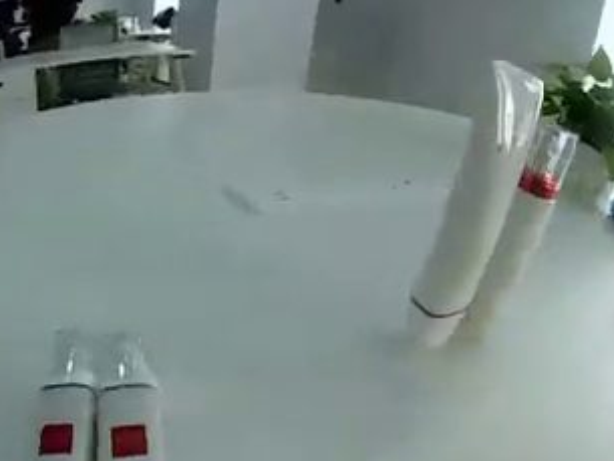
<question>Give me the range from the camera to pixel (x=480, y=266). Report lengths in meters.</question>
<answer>0.236 m.</answer>
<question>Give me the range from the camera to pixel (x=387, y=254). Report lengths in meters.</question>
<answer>0.373 m.</answer>
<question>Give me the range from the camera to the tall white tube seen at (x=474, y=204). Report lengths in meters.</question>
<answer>0.215 m.</answer>
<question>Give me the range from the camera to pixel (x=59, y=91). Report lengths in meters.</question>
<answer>2.554 m.</answer>
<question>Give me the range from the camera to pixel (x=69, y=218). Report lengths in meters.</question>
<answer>0.349 m.</answer>
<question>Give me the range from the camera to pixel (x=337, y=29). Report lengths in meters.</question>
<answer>3.133 m.</answer>
